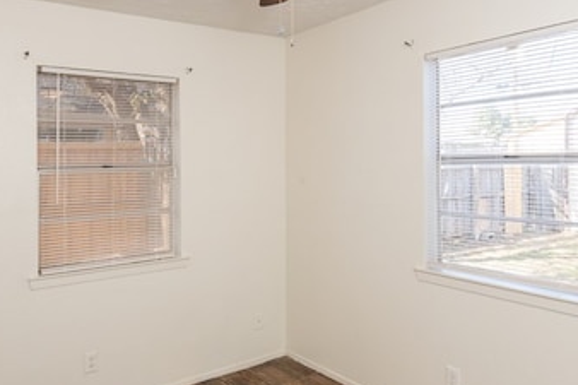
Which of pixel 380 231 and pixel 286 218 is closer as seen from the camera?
pixel 380 231

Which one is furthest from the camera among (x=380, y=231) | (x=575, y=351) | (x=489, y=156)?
(x=380, y=231)

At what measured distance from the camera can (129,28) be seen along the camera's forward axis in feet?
10.9

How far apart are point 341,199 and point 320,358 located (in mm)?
1205

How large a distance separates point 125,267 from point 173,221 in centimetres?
47

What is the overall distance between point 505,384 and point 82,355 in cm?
244

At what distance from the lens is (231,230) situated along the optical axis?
383 centimetres

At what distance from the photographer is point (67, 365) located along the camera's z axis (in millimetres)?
3078

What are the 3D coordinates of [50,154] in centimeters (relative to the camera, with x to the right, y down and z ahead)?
(-143, -22, 309)

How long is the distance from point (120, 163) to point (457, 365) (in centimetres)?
239

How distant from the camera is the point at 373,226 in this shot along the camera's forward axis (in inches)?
132

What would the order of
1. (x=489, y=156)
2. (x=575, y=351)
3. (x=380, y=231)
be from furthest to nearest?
(x=380, y=231) → (x=489, y=156) → (x=575, y=351)

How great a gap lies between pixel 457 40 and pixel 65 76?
226cm

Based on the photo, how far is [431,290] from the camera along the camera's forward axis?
298 centimetres

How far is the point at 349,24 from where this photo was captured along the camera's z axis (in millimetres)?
3526

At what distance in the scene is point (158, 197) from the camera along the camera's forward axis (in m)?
3.56

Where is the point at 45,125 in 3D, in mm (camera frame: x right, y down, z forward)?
(-1444, -388, 3074)

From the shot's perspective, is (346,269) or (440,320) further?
(346,269)

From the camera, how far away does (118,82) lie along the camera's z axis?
336 cm

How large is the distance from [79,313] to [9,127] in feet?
3.83

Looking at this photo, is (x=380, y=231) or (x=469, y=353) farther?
(x=380, y=231)

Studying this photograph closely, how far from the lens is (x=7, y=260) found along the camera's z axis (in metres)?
2.89

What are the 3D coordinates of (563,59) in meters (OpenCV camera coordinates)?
(1.26, -0.61, 2.47)
